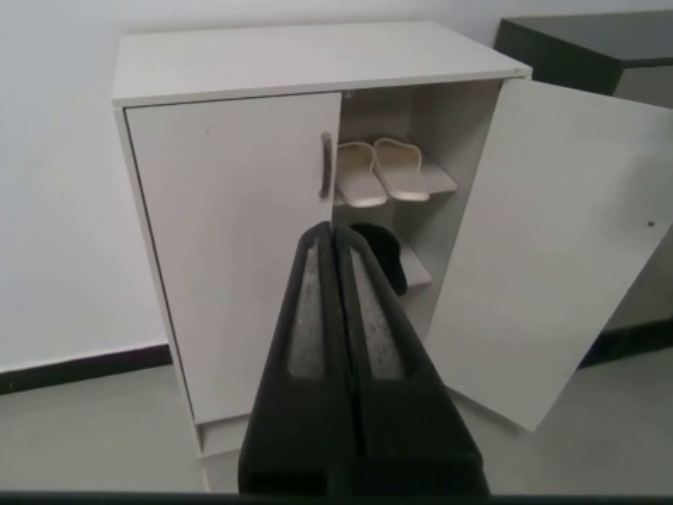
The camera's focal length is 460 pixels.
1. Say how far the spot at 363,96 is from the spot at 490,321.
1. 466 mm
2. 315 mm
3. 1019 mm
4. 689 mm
1
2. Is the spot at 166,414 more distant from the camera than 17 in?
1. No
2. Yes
2
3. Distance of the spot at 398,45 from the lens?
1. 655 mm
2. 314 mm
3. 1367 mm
1
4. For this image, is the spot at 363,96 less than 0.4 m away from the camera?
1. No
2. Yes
1
